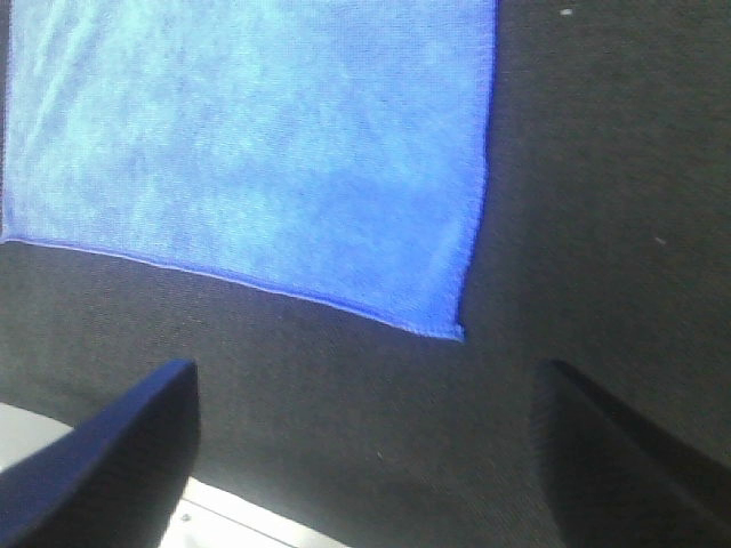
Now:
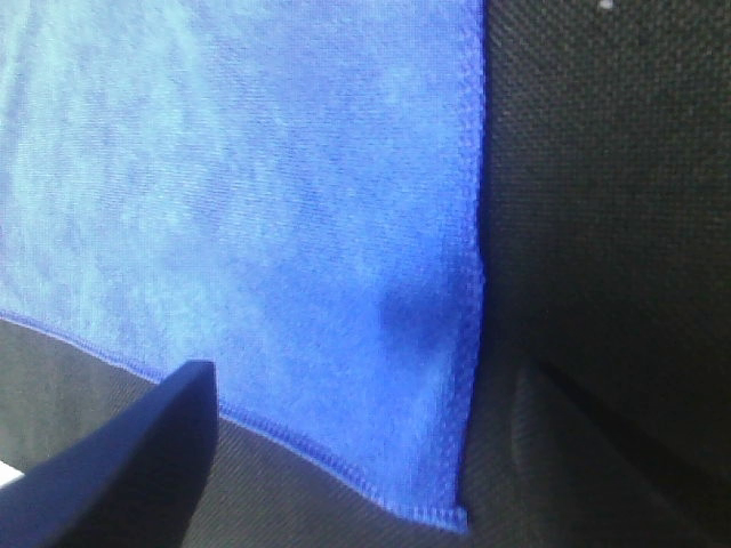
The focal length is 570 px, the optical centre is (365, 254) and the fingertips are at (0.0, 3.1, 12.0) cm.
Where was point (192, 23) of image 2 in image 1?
[279, 3]
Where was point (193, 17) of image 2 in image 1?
[280, 0]
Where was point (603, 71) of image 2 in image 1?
[562, 49]
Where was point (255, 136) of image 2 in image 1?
[322, 85]
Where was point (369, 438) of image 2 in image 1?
[394, 289]
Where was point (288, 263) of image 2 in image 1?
[346, 169]
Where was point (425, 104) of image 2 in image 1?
[454, 65]
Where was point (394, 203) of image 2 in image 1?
[428, 128]
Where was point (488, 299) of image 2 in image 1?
[487, 186]
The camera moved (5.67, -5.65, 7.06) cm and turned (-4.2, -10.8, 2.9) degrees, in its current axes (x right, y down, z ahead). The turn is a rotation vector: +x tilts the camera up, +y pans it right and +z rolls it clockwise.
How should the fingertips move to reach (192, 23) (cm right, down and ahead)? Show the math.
In image 1: (279, 3)
Lens distortion: small
With the camera's turn undone = (279, 3) rotated by (4.2, 10.8, -2.9) degrees = (372, -43)
Shift in x = 372 - 192 = 180 px
Pixels from centre = 372 - 365 = 7 px
Depth = (focal length * move right - pixels from centre * move ahead) / shift = (570 * 5.67 - 7 * 7.06) / 180 = (3231.9 - 49.42) / 180 = 3182.48 / 180 = 17.7 cm
Right of the camera = (x - centre x) * depth / focal length = (192 - 365) * 17.7 / 570 = -5.4 cm
Down from the camera = (y - centre y) * depth / focal length = (23 - 254) * 17.7 / 570 = -7.2 cm
From the fingertips = (right, down, depth) - fingertips = (-5.4, -7.2, 17.7) - (0.0, 3.1, 12.0) = (-5.4, -10.3, 5.7) cm
If I closed now, would that point be between the fingertips? no
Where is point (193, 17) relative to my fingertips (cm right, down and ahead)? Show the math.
In image 1: (280, 0)
Lens distortion: small
With the camera's turn undone = (280, 0) rotated by (4.2, 10.8, -2.9) degrees = (373, -46)
Shift in x = 373 - 193 = 180 px
Pixels from centre = 373 - 365 = 8 px
Depth = (focal length * move right - pixels from centre * move ahead) / shift = (570 * 5.67 - 8 * 7.06) / 180 = (3231.9 - 56.48) / 180 = 3175.42 / 180 = 17.6 cm
Right of the camera = (x - centre x) * depth / focal length = (193 - 365) * 17.6 / 570 = -5.3 cm
Down from the camera = (y - centre y) * depth / focal length = (17 - 254) * 17.6 / 570 = -7.3 cm
From the fingertips = (right, down, depth) - fingertips = (-5.3, -7.3, 17.6) - (0.0, 3.1, 12.0) = (-5.3, -10.4, 5.6) cm
If I closed now, would that point be between the fingertips? no
